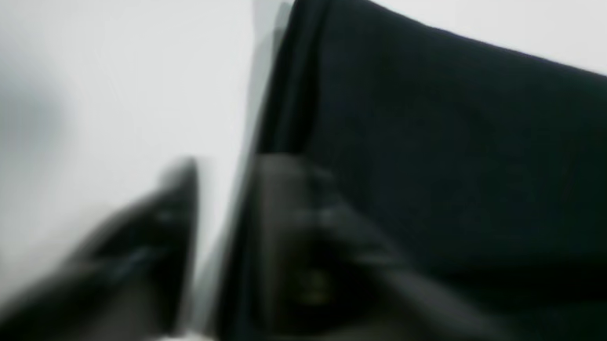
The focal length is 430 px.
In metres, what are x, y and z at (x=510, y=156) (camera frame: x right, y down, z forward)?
(0.086, -0.006, 0.197)

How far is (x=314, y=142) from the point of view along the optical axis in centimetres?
17.3

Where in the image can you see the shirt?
(512,160)

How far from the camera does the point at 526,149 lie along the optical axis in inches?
7.83

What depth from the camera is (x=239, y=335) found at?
17.1 cm

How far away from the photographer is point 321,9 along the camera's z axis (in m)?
0.185

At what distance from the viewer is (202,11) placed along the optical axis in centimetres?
19.3

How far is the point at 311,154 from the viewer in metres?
0.172

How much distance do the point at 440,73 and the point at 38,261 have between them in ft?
0.629

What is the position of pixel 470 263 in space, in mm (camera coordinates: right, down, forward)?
(68, 39, 187)

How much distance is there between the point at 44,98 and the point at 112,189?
2.00 inches

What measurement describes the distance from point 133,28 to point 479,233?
0.174m

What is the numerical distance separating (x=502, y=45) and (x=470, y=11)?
22 millimetres

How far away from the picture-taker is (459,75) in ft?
0.638

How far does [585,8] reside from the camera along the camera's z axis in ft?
0.756
